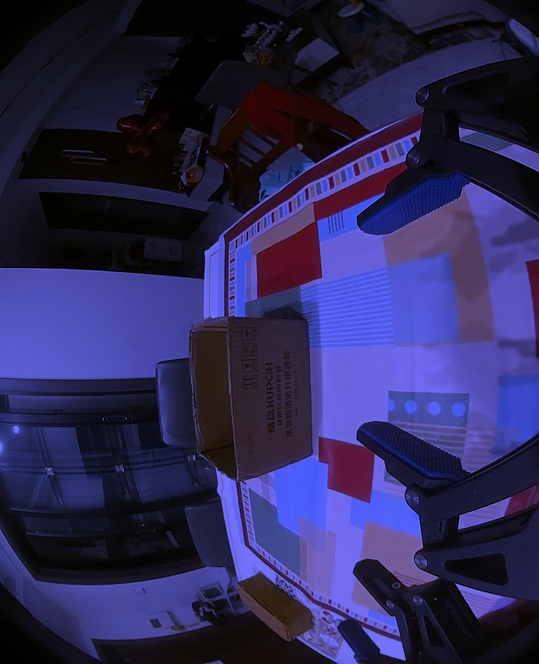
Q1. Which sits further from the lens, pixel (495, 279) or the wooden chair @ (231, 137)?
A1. It's the wooden chair @ (231, 137).

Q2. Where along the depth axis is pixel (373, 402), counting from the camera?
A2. Approximately 0.318 m.

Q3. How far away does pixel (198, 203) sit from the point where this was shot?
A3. Estimated at 2.402 m.

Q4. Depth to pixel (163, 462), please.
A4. Looks like 1.359 m.

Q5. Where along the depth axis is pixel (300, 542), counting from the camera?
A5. 0.413 m.

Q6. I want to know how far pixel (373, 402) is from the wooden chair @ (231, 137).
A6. approx 0.833 m

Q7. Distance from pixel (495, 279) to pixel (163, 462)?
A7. Just about 1.795 m.

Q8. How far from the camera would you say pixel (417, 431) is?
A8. Looks like 0.265 m.

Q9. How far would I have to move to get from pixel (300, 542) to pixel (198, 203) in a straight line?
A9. approx 2.856 m

